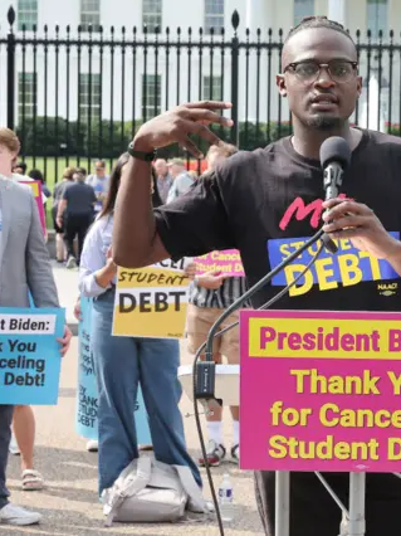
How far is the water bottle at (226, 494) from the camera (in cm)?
723.4
